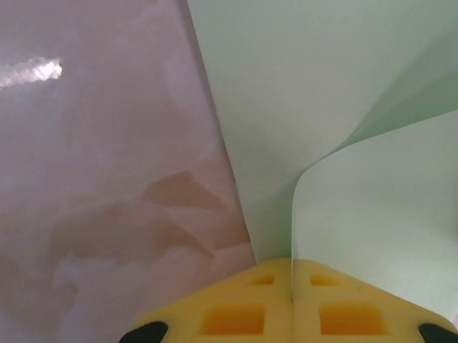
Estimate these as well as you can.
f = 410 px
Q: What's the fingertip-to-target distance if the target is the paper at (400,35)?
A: 6.0 cm away.
